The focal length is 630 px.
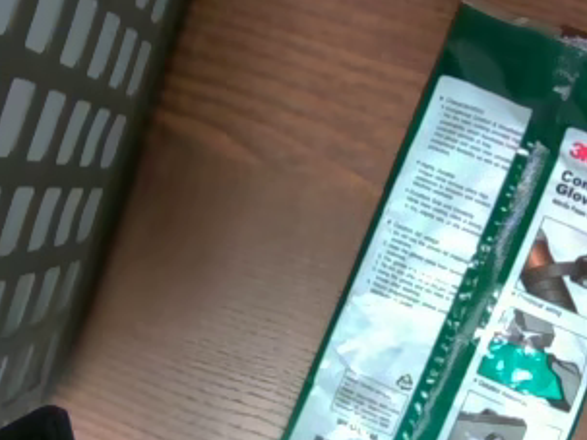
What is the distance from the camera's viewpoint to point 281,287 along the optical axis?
0.341 meters

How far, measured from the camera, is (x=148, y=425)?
35.6 centimetres

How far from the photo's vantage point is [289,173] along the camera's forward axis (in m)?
0.341

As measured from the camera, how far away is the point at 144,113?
1.126ft

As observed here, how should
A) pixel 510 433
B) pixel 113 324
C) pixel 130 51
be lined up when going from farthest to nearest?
pixel 113 324 → pixel 510 433 → pixel 130 51

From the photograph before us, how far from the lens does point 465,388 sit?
31.0cm

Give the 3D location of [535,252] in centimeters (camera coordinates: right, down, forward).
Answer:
(12.0, 1.6, 30.1)

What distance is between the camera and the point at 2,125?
20.8 cm

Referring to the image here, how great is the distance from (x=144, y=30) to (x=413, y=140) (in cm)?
14.0

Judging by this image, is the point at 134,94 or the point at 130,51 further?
the point at 134,94

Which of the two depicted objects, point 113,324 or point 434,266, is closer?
point 434,266

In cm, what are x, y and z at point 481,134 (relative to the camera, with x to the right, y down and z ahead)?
(9.6, -4.3, 31.1)

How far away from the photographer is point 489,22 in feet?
1.049

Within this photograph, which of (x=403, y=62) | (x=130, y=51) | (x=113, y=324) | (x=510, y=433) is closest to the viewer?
(x=130, y=51)

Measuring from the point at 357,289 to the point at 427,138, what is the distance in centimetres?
8.6

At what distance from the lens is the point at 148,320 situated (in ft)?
1.167

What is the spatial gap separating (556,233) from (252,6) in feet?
0.656

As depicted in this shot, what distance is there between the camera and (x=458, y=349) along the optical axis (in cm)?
31.2

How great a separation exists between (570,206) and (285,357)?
167 millimetres

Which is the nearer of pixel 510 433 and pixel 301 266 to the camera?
pixel 510 433

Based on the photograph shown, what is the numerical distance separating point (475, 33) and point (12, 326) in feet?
0.840

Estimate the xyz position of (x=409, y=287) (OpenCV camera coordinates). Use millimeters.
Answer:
(60, 35, 318)

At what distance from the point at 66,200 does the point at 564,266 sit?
0.761ft
